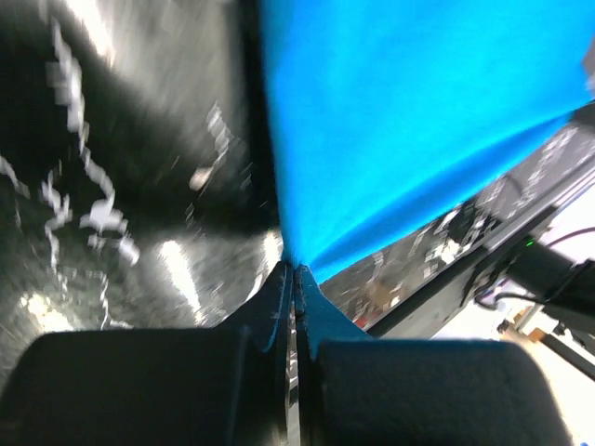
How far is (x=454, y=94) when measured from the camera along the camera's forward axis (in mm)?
160

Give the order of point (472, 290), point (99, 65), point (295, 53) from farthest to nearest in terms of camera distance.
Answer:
1. point (472, 290)
2. point (295, 53)
3. point (99, 65)

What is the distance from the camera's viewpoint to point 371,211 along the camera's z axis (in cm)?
16.1

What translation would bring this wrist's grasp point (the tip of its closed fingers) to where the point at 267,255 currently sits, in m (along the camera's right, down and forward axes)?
(-0.012, -0.006, 0.014)

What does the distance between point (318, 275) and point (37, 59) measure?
0.387 feet

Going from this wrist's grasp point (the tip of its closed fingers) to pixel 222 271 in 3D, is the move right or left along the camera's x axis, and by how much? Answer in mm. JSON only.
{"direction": "left", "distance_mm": 30}

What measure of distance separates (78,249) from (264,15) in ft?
0.282

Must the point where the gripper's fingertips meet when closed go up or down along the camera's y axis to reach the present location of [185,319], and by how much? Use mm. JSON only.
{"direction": "down", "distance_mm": 20}

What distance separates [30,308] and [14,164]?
0.047 m

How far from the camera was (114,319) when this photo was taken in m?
0.129

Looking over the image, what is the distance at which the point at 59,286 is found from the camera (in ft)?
0.356

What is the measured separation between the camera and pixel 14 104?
0.257ft

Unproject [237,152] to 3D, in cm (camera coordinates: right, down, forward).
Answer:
(-2.1, -2.5, 12.3)

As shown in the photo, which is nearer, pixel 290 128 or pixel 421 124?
pixel 290 128

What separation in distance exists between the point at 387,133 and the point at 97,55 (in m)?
0.102

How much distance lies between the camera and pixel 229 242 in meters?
0.144

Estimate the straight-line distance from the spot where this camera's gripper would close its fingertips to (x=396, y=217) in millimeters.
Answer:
61

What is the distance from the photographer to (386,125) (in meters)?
0.142

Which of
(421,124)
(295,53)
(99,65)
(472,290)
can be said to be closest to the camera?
(99,65)

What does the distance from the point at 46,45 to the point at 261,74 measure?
5.6cm

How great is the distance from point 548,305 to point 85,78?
0.502 m

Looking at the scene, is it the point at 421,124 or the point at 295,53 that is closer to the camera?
the point at 295,53

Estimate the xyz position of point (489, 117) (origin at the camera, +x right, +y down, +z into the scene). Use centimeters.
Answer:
(10.1, -5.8, 19.0)

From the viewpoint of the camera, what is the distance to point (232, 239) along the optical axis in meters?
0.144

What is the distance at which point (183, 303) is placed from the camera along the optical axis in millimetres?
147

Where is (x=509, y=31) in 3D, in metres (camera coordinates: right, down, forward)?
(0.096, -0.089, 0.163)
